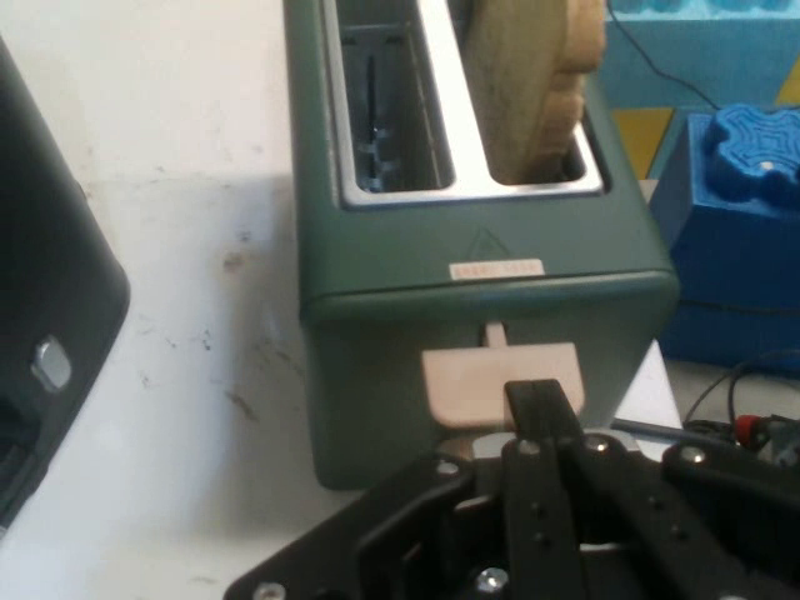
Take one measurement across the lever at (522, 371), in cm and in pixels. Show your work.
Real size ≈ 5.0 cm
Edge pixels: (426, 387), (577, 362)
Apparent size = √((577 - 426)² + (387 - 362)²) = 153 px
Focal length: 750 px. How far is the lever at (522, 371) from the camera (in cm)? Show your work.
Depth = focal length × real size / apparent size = 750 × 5.0 / 153 = 24.5 cm
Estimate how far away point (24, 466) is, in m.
0.343
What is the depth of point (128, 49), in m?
0.540
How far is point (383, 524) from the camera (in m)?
0.119
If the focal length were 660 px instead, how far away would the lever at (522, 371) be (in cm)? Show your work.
Depth = focal length × real size / apparent size = 660 × 5.0 / 153 = 21.6 cm
